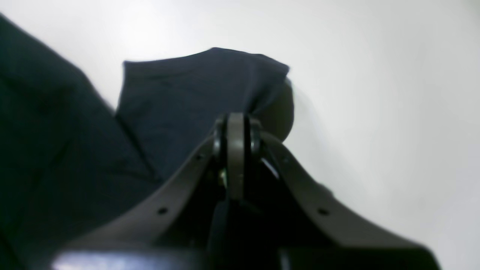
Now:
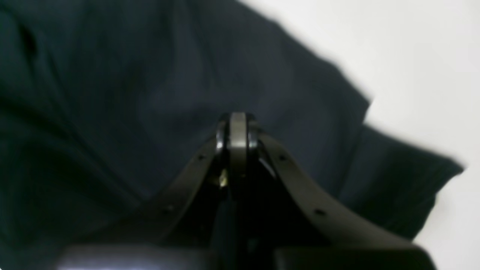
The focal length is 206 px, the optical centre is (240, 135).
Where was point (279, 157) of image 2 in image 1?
on the gripper
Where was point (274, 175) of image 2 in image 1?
on the gripper
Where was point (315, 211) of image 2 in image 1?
on the gripper
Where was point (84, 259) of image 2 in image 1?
on the gripper
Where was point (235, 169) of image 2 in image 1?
on the gripper
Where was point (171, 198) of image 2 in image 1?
on the gripper
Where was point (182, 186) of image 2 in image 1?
on the gripper
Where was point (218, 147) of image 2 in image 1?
on the gripper
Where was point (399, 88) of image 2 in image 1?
hidden
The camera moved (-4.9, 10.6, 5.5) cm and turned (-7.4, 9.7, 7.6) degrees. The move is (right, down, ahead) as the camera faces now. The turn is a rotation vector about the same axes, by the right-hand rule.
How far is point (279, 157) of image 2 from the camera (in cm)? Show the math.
In image 1: it moves with the camera, so can't triangulate
Depth by eye ≈ 8.4 cm
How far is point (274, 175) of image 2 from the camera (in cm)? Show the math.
In image 1: it moves with the camera, so can't triangulate
Depth by eye ≈ 7.6 cm
